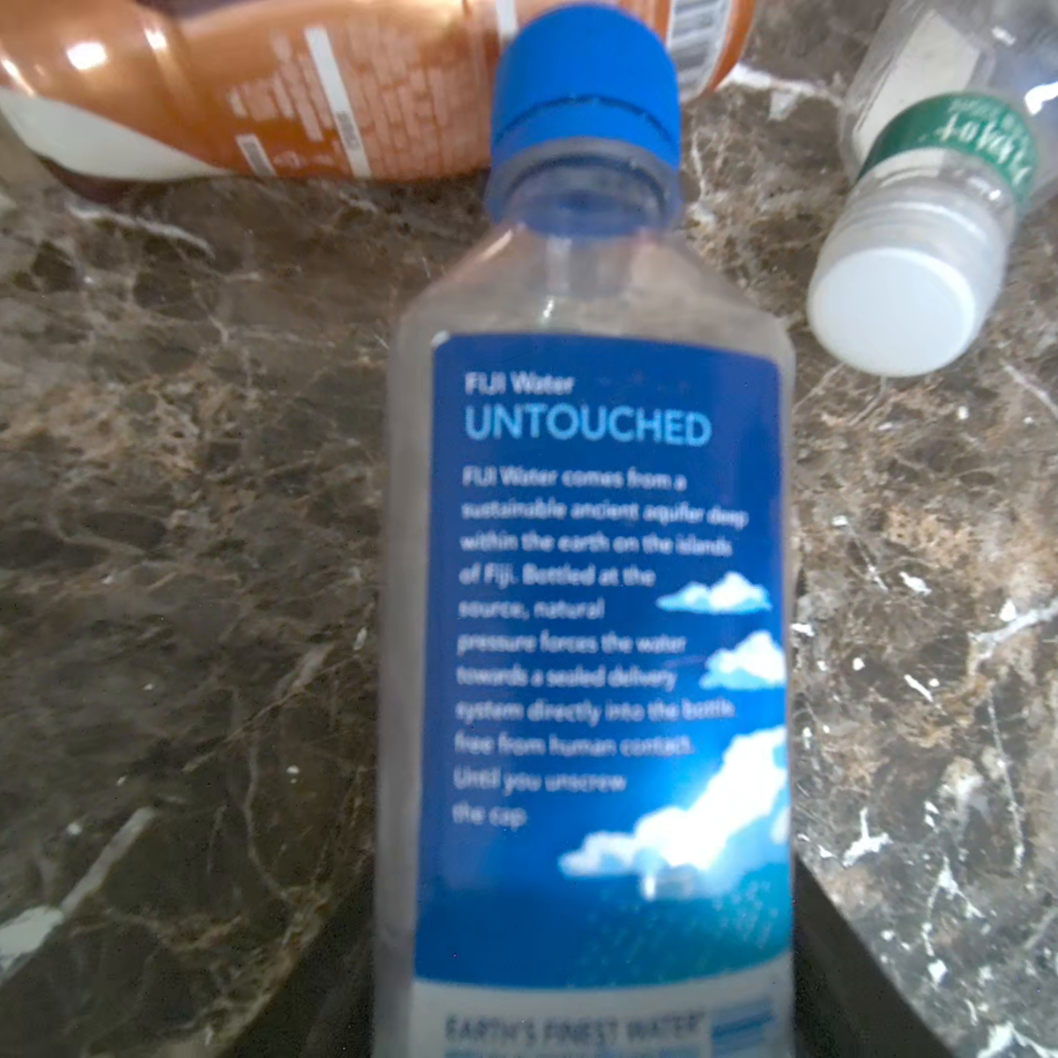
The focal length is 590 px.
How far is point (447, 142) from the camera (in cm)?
11.1
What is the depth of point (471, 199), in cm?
14.6
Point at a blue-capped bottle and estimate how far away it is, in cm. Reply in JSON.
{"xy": [584, 868], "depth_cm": 5.8}
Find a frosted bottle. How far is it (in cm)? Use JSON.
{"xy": [989, 97], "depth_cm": 13.8}
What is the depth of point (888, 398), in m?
0.177
